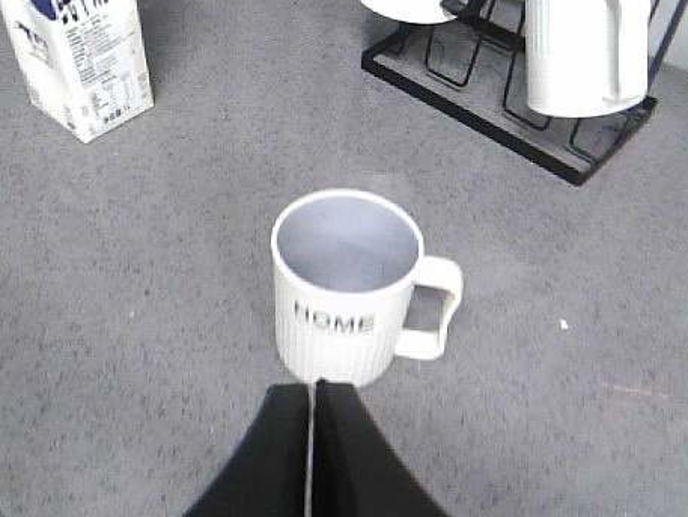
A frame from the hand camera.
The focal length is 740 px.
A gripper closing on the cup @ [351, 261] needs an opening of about 101 mm.
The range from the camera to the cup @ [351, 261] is 431 mm.
